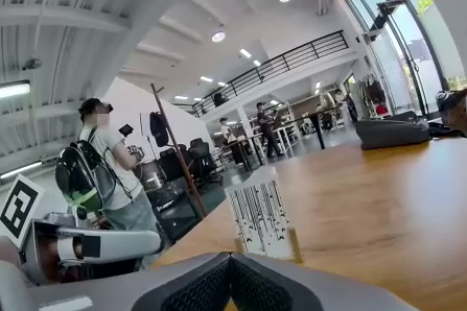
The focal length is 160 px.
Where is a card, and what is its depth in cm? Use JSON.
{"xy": [260, 209], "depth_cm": 25.0}
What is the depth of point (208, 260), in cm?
9.0
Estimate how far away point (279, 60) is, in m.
5.215
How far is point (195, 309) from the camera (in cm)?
6.9
